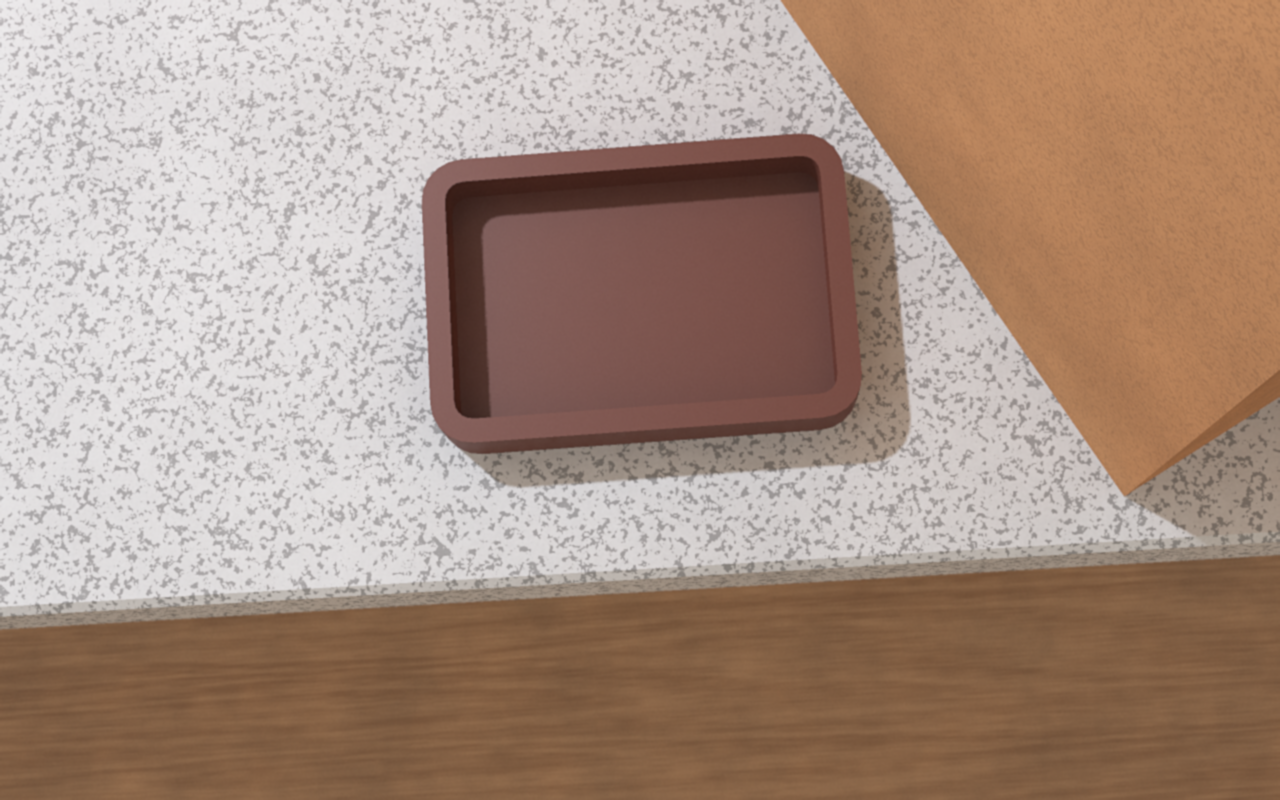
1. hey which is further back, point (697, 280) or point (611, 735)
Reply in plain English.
That's point (611, 735).
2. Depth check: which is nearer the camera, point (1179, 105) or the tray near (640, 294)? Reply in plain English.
Point (1179, 105).
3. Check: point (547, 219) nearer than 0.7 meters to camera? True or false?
True
